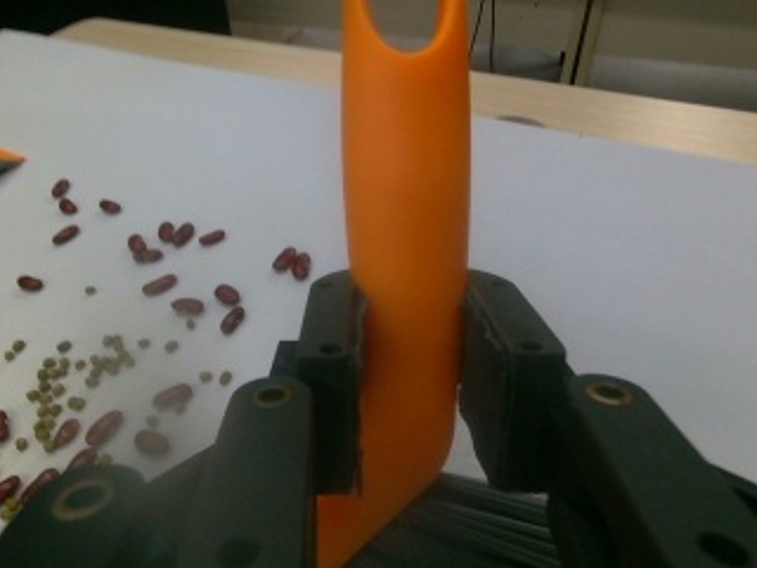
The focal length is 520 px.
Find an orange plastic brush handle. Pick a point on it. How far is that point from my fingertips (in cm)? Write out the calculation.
Where the fingertips would meet: pixel (401, 322), depth ≈ 11.2 cm
Orange plastic brush handle: pixel (405, 88), depth ≈ 7.6 cm
Ahead = object depth - fingertip depth = 7.6 - 11.2 = -3.6 cm
Right of the fingertips ≈ -0.2 cm
Down from the fingertips ≈ -3.7 cm
Total distance = sqrt(ahead^2 + right^2 + down^2) = sqrt((-3.6)^2 + (-0.2)^2 + (-3.7)^2) = 5.2 cm
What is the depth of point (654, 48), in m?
1.240
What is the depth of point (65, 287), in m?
0.269
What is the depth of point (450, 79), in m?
0.077
